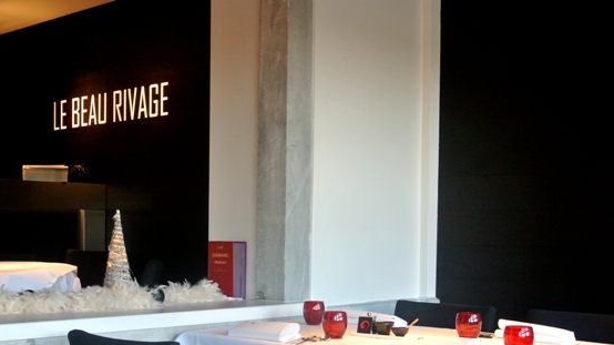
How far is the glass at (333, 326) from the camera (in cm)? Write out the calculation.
Opposite edges: (335, 310), (335, 338)
Actual size ≈ 9.9 cm
Size in the image = 338 - 310 = 28 px
Focal length ≈ 890 px
Depth = focal length × actual size / size in the image = 890 × 9.9 / 28 = 314.7 cm
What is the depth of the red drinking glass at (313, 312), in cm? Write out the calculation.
Opposite edges: (313, 300), (313, 325)
Actual size ≈ 10.0 cm
Size in the image = 325 - 300 = 25 px
Depth = focal length × actual size / size in the image = 890 × 10.0 / 25 = 356.0 cm
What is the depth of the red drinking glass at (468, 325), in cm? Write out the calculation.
Opposite edges: (455, 325), (481, 325)
Actual size ≈ 9.1 cm
Size in the image = 481 - 455 = 26 px
Depth = focal length × actual size / size in the image = 890 × 9.1 / 26 = 311.5 cm
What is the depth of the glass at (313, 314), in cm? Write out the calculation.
Opposite edges: (313, 300), (313, 325)
Actual size ≈ 10.0 cm
Size in the image = 325 - 300 = 25 px
Depth = focal length × actual size / size in the image = 890 × 10.0 / 25 = 356.0 cm
